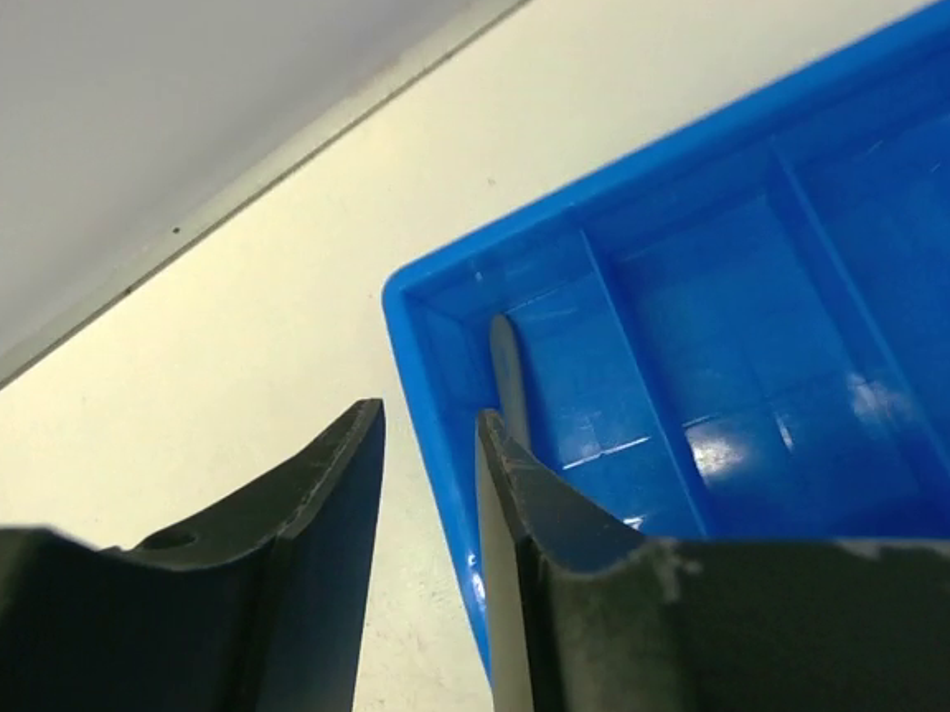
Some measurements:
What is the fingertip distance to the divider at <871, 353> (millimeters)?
I'd put it at 224 mm.
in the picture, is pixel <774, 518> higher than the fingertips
No.
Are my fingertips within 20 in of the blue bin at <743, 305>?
yes
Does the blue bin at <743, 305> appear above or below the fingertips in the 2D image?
The blue bin at <743, 305> appears above the fingertips in the 2D image.
